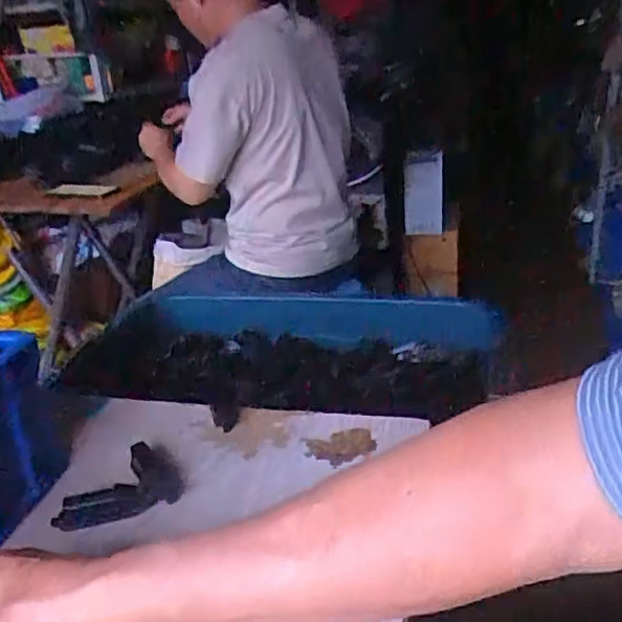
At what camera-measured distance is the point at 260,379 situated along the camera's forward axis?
0.959 metres

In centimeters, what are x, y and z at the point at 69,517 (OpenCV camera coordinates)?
(-18.0, 15.4, 48.8)

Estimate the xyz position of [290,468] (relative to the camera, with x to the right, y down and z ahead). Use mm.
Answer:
(-17, 130, 538)

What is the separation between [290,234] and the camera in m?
1.472

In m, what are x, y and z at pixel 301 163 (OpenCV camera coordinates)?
(-0.022, -0.319, 1.417)

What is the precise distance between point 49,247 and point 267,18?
1298 mm

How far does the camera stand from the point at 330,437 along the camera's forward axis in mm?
563

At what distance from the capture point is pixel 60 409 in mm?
605

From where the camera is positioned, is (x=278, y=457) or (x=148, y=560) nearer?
(x=148, y=560)

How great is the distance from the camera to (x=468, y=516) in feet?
0.950

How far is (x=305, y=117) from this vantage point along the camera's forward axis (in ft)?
4.736

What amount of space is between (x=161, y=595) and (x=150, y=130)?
1.549 m

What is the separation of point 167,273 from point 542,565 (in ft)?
5.221

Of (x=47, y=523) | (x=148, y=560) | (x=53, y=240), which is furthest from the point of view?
(x=53, y=240)

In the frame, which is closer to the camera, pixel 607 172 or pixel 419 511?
pixel 419 511

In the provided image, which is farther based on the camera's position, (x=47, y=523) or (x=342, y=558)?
(x=47, y=523)

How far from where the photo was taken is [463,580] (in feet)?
0.970

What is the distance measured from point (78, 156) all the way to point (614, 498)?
2544 millimetres

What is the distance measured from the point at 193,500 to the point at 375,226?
1.900m

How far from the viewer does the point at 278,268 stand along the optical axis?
1.482 m

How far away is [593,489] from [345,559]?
113 millimetres

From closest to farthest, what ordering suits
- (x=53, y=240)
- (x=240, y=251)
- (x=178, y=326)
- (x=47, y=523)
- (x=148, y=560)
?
(x=148, y=560) < (x=47, y=523) < (x=178, y=326) < (x=240, y=251) < (x=53, y=240)

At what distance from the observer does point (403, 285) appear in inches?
101.49
